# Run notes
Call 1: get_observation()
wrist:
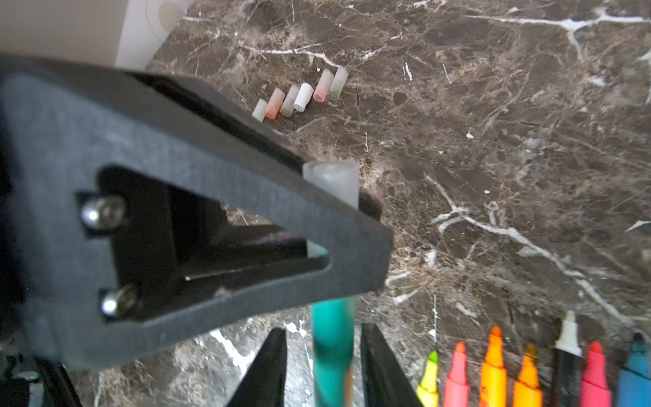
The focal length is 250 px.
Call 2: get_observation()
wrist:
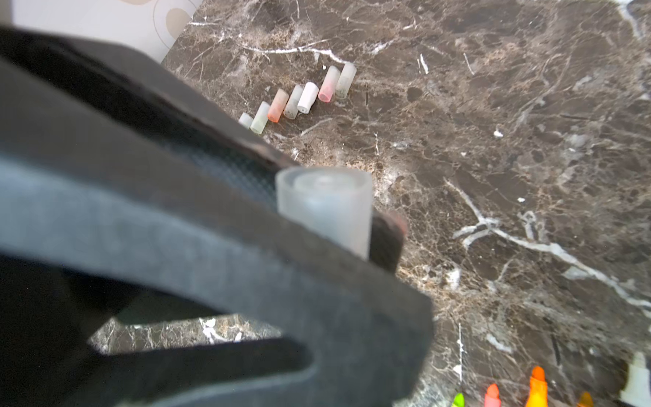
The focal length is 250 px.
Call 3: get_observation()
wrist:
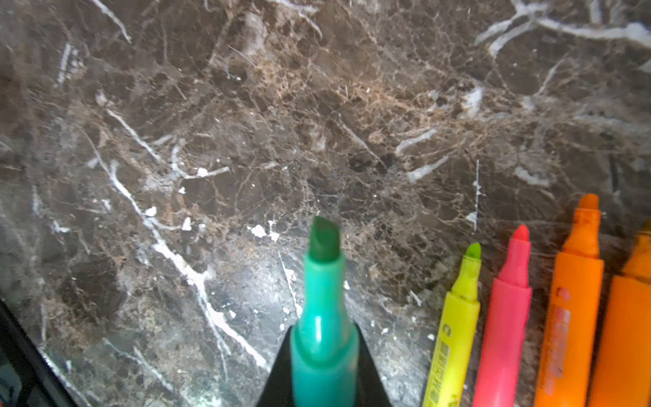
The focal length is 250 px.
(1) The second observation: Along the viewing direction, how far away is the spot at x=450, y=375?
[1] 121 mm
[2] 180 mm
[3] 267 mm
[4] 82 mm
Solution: 2
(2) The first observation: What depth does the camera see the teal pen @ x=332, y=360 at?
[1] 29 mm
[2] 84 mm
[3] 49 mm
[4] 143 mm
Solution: 2
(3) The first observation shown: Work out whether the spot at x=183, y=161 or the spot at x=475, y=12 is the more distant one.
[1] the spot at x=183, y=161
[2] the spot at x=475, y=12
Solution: 2
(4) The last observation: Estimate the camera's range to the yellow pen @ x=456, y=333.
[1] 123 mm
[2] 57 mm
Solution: 1
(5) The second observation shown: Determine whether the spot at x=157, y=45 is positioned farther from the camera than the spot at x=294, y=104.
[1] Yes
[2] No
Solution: 1
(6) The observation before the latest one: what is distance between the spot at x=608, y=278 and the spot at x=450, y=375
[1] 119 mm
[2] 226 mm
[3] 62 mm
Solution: 1
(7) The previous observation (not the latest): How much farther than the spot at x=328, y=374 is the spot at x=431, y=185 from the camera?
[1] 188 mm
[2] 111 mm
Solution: 1
